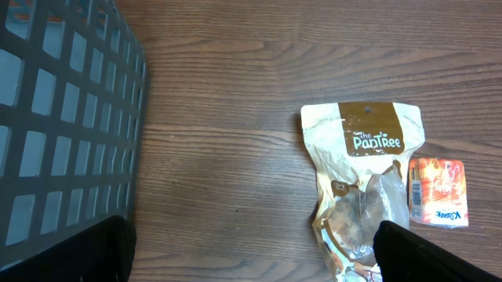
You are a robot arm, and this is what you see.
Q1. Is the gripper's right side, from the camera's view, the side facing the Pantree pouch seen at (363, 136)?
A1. yes

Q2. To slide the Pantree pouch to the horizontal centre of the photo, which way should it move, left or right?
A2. left

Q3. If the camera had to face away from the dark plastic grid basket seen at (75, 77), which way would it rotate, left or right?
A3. right

